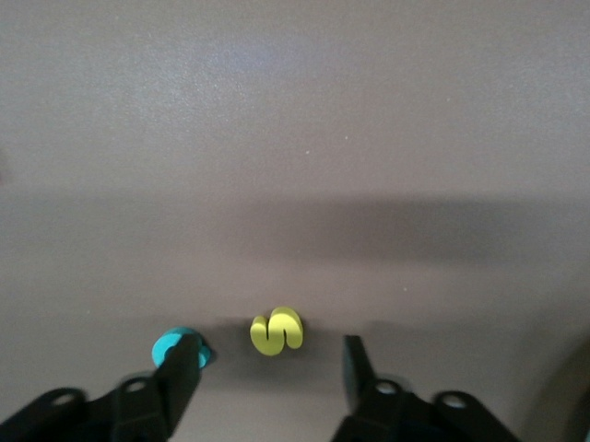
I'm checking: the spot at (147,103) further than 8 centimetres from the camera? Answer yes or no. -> Yes
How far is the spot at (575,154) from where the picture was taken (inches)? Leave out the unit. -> 6
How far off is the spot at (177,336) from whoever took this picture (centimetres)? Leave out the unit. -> 17
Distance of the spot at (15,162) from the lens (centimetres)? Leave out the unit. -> 17
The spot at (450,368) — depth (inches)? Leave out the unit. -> 7
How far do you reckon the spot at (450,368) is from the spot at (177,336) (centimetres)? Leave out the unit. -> 14
